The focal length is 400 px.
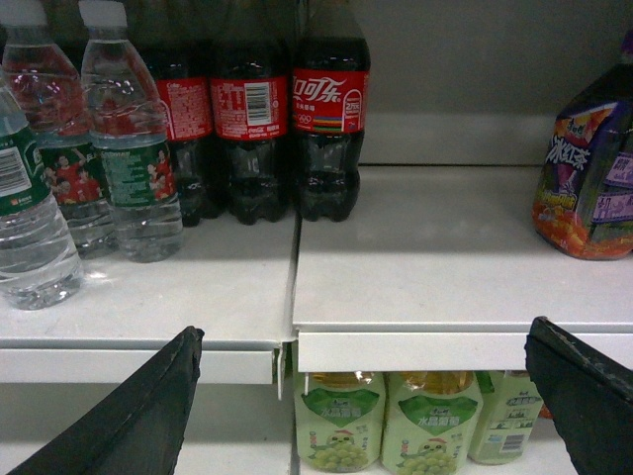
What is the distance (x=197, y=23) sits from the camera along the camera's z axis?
15.39 inches

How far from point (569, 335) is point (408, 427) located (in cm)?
34.4

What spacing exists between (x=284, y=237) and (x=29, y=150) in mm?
237

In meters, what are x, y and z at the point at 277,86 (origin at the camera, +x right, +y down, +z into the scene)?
(-0.044, -0.158, 0.384)

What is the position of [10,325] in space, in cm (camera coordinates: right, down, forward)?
(-24.8, 6.1, 31.1)

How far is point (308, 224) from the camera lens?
1.477 ft

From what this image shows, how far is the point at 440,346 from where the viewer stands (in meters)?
0.30

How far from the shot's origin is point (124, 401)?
7.2 centimetres

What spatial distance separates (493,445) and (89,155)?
20.41 inches

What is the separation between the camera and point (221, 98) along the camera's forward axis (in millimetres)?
381

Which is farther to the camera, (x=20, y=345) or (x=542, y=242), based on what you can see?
(x=542, y=242)

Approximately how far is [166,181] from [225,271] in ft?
0.33

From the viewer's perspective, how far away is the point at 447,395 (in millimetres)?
373

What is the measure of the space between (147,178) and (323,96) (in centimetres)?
17.9

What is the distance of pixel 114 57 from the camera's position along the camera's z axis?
309 mm

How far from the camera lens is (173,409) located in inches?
3.26

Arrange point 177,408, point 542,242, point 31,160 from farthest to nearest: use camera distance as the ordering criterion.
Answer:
point 542,242
point 31,160
point 177,408

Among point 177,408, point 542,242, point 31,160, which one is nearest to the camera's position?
point 177,408

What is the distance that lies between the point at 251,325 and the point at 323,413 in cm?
15.1

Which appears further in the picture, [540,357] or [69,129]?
[69,129]

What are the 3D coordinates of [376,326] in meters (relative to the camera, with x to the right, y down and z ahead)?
(0.041, 0.060, 0.304)

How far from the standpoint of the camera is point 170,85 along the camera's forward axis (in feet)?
1.21

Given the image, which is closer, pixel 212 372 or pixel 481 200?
pixel 212 372
